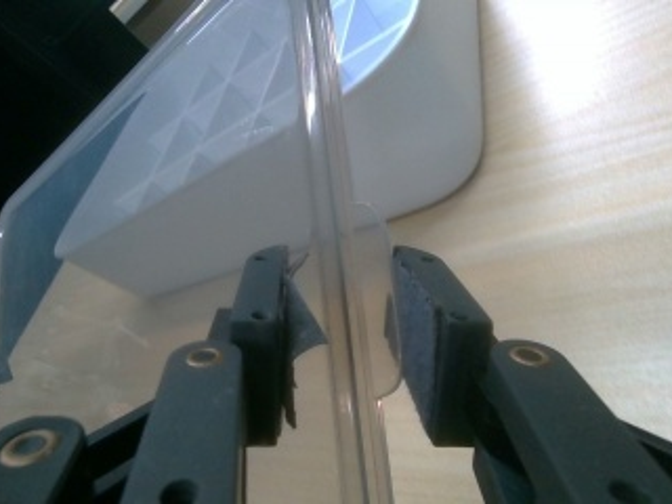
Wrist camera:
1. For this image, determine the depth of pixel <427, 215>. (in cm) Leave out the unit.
23.0
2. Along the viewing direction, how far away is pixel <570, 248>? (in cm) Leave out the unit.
17.8
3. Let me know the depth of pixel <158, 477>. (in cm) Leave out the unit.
4.8
